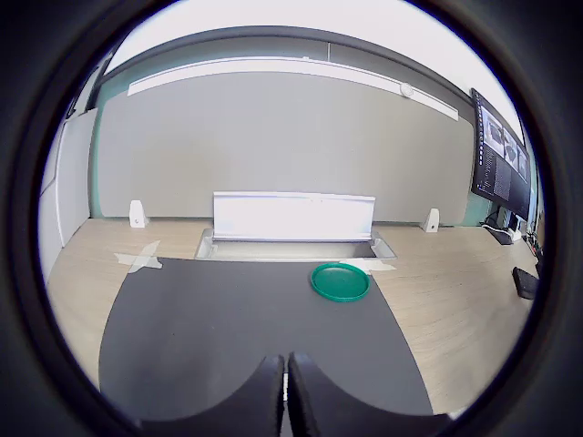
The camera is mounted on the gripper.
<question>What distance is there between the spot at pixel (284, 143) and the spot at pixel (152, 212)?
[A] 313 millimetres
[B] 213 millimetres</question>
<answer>[A]</answer>
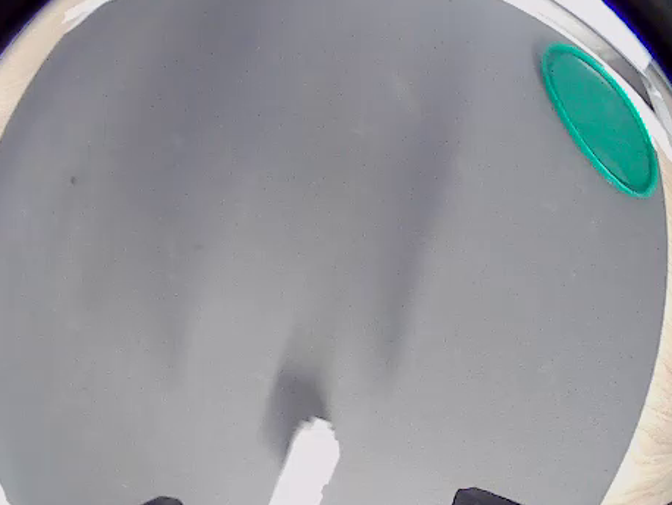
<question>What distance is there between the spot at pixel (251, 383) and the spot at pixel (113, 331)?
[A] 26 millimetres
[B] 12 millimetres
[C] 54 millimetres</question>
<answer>[C]</answer>
